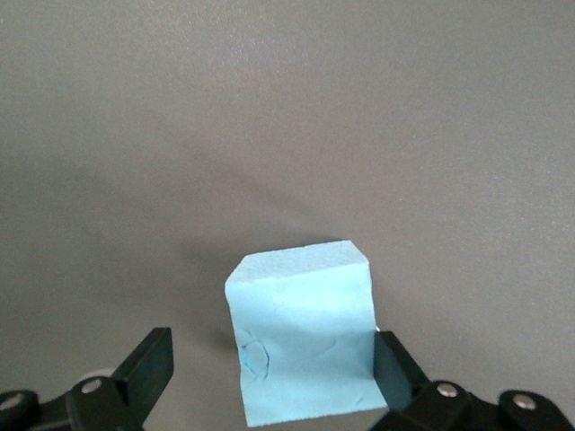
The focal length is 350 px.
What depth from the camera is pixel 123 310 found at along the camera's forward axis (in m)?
0.199

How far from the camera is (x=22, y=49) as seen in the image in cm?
18.6

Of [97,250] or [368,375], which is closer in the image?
[368,375]

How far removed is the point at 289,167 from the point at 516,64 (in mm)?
129

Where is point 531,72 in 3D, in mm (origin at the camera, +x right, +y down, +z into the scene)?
(126, -75, 179)

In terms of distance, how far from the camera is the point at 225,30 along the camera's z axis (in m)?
0.182

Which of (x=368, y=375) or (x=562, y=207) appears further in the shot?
(x=562, y=207)

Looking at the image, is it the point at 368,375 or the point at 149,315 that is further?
the point at 149,315

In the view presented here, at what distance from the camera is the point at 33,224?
0.196 m

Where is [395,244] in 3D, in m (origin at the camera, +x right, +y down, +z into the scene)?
(0.058, 0.015, 0.191)

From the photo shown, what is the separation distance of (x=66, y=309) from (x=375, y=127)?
0.203m

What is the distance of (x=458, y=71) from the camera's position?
0.180 meters

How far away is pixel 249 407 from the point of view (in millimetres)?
142

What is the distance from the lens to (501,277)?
7.51 inches

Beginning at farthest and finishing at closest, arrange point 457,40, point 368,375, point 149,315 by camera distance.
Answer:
point 149,315
point 457,40
point 368,375

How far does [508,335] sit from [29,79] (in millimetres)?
301

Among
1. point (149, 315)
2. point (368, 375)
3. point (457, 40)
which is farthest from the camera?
point (149, 315)

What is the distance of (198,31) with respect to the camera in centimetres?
18.3

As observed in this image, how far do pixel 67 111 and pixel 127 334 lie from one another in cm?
13.0

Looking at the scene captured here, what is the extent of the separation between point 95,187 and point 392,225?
16.6 cm

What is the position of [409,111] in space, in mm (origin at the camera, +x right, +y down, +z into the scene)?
(63, -56, 183)

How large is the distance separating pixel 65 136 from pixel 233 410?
0.603ft

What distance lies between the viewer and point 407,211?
18.9 cm
